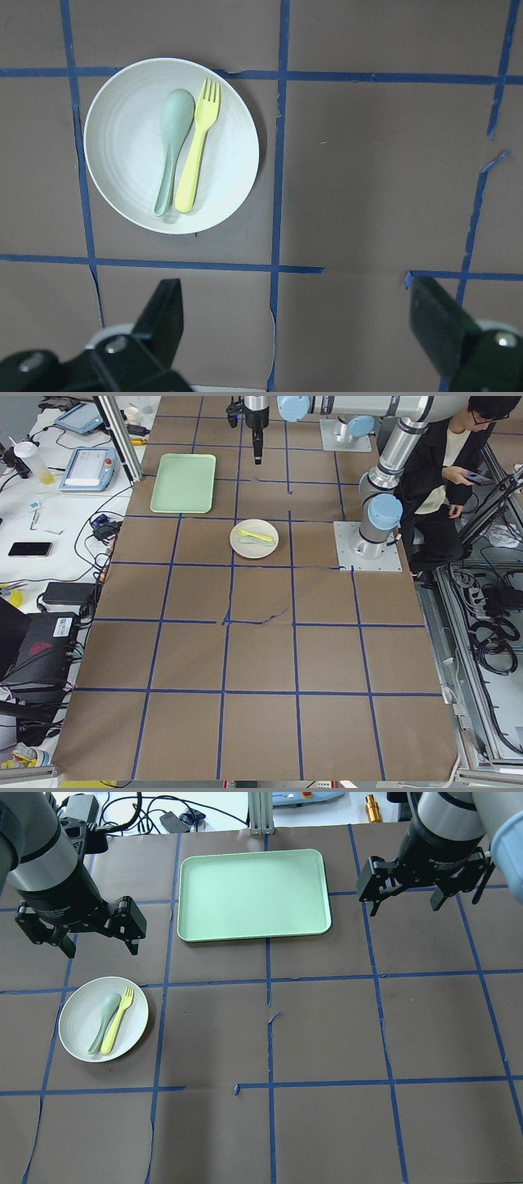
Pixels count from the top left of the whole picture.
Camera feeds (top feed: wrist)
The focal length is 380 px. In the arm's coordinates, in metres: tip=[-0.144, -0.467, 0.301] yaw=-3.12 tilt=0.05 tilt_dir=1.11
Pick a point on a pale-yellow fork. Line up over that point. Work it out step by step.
Pale-yellow fork: pixel (196, 151)
Where the gripper would land: (289, 162)
Gap right in the image ≈ -0.109 m
Gap up in the image ≈ 0.016 m
Image right, in the arm's axes = (cos(yaw), sin(yaw)) = (cos(-3.12), sin(-3.12)) = (-1.000, -0.022)
Image up, in the arm's axes = (-sin(yaw), cos(yaw)) = (0.022, -1.000)
Move = gap right × image right + gap up × image up = -0.109 × (-1.000, -0.022) + 0.016 × (0.022, -1.000) = (0.109, -0.014) m
New position = tip + move = (-0.144, -0.467) + (0.109, -0.014) = (-0.035, -0.481) m
Length of the move = √(0.109² + (-0.014)²) = 0.110 m
Already lined up (within 0.02 m)? 0.110 ≥ 0.02, so no
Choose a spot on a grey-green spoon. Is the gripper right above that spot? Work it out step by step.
Grey-green spoon: pixel (169, 139)
Where the gripper would land: (289, 162)
Gap right in the image ≈ -0.136 m
Gap up in the image ≈ 0.031 m
Image right, in the arm's axes = (cos(yaw), sin(yaw)) = (cos(-3.12), sin(-3.12)) = (-1.000, -0.022)
Image up, in the arm's axes = (-sin(yaw), cos(yaw)) = (0.022, -1.000)
Move = gap right × image right + gap up × image up = -0.136 × (-1.000, -0.022) + 0.031 × (0.022, -1.000) = (0.137, -0.028) m
New position = tip + move = (-0.144, -0.467) + (0.137, -0.028) = (-0.007, -0.495) m
Length of the move = √(0.137² + (-0.028)²) = 0.140 m
Lined up (within 0.02 m)? 0.140 ≥ 0.02, so no
